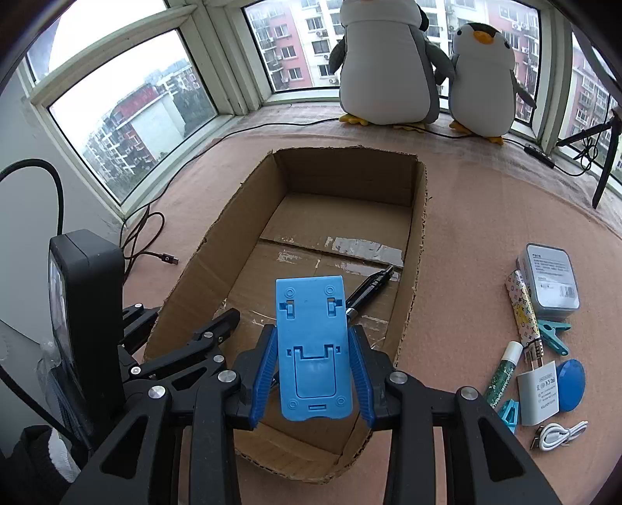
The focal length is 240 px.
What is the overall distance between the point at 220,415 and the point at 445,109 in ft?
1.79

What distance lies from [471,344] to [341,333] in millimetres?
125

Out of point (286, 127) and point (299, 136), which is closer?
point (299, 136)

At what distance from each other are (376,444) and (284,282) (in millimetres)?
137

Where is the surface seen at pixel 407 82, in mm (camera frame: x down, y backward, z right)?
(-287, -263, 146)

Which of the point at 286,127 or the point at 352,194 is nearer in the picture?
the point at 352,194

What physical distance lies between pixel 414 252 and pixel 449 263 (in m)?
0.07

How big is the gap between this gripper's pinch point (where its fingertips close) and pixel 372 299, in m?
0.08

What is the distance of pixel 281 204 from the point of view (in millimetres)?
278

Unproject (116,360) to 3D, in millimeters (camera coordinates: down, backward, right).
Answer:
(39, -72, -85)

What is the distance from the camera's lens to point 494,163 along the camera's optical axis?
0.26 m

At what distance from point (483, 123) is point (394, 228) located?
285 millimetres

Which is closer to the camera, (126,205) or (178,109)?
(126,205)

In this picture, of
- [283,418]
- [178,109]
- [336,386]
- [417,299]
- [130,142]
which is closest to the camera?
[336,386]

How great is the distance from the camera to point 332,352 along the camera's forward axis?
0.12 m

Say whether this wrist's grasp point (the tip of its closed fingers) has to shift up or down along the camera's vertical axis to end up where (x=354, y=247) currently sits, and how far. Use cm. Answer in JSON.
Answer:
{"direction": "up", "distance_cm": 5.8}

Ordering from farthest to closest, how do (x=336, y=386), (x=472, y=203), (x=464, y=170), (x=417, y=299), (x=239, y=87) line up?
(x=239, y=87) → (x=464, y=170) → (x=472, y=203) → (x=417, y=299) → (x=336, y=386)

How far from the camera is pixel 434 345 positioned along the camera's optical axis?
16.7 cm

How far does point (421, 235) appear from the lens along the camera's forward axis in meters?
0.14

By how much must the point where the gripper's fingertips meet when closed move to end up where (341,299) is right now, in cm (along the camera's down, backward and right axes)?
(-2.1, 0.4, 1.4)

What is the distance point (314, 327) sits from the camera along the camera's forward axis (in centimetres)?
12.0

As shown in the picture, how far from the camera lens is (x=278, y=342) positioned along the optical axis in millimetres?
117

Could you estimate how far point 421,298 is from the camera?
0.19 m

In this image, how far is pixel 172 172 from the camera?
0.43 meters

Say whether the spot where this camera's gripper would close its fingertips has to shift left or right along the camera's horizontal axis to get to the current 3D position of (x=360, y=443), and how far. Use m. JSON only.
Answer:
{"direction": "right", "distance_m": 0.024}

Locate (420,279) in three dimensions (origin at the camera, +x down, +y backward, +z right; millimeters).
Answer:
(9, -198, 96)

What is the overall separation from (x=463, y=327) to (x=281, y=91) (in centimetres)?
65.9
